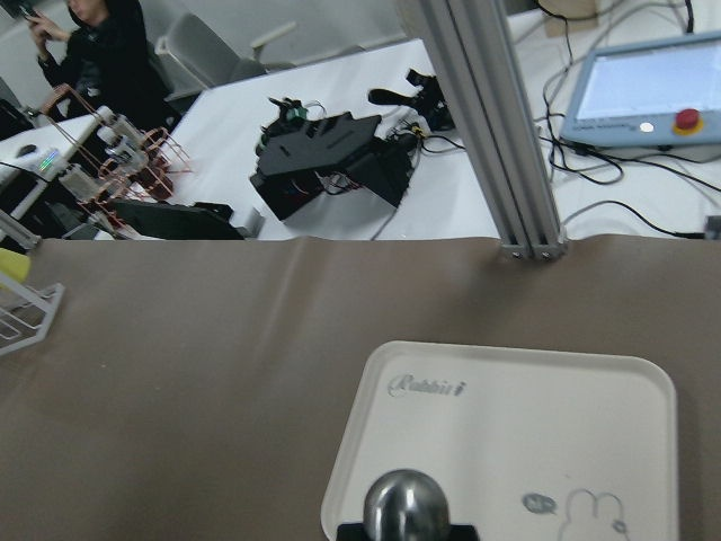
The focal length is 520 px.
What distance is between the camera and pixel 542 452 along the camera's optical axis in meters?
0.473

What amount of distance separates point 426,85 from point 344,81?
1.183ft

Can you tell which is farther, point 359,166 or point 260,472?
point 359,166

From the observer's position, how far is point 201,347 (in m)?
0.772

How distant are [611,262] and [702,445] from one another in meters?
0.204

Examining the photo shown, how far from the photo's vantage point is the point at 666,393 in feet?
1.488

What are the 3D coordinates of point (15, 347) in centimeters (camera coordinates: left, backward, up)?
(67.2, -100.7, -15.3)

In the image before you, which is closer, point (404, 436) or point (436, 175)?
point (404, 436)

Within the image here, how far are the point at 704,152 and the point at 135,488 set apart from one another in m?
0.874

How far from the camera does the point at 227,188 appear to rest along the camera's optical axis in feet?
4.006

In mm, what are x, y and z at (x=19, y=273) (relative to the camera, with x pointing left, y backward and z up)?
(659, -1001, -9)

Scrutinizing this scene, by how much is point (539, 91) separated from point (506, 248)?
1.563 ft

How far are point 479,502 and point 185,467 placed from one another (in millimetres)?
372

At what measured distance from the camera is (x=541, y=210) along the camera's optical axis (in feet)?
1.768

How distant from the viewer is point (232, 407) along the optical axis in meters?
0.672

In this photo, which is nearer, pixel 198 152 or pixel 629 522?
pixel 629 522

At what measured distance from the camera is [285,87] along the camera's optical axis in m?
1.412

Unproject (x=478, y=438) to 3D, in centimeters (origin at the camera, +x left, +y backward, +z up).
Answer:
(-11.3, -50.7, -16.6)

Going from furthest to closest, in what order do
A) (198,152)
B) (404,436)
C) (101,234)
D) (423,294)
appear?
(198,152) > (101,234) > (423,294) > (404,436)

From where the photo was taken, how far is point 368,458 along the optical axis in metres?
0.545

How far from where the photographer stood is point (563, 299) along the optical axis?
0.557 m

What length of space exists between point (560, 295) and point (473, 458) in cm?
19.6

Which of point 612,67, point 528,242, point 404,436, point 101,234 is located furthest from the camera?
point 101,234
